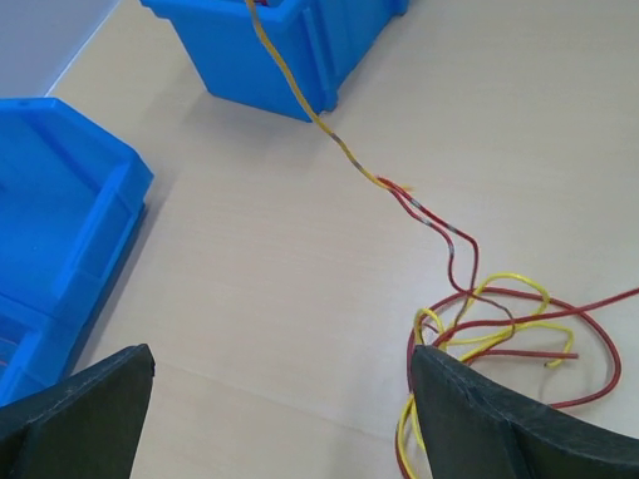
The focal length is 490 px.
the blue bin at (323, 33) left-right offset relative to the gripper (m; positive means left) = -0.025
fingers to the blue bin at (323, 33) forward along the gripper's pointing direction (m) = 0.325
